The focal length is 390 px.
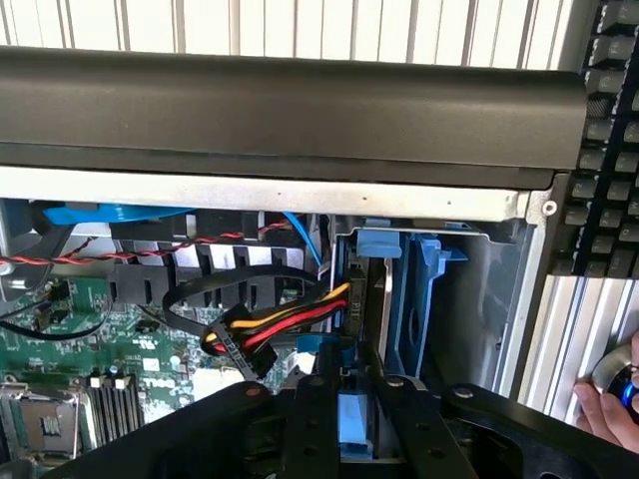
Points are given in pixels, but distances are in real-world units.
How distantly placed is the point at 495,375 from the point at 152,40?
0.995 feet

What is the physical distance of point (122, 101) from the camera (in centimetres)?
12.3

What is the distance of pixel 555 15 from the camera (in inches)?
10.49

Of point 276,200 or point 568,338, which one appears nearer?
point 276,200

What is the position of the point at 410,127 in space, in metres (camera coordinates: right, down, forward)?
(0.029, -0.037, 0.123)

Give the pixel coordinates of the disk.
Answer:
(354, 427)

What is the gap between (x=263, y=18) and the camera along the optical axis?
276 mm

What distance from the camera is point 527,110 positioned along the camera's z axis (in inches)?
4.79

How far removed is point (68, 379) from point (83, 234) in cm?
19.8

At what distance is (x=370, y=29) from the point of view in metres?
0.275

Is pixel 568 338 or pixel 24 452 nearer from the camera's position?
pixel 568 338

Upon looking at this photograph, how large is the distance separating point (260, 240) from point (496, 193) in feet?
0.394

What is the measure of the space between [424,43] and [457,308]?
0.190 metres

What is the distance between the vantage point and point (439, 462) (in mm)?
72

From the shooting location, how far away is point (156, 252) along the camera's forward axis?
0.212 metres

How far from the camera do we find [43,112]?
0.410 feet

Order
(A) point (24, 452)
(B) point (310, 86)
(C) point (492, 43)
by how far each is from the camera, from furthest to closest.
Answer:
(A) point (24, 452), (C) point (492, 43), (B) point (310, 86)

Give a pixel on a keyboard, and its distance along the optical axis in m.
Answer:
(606, 149), 0.257 m

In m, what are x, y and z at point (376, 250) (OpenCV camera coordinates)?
(0.021, 0.003, 0.146)
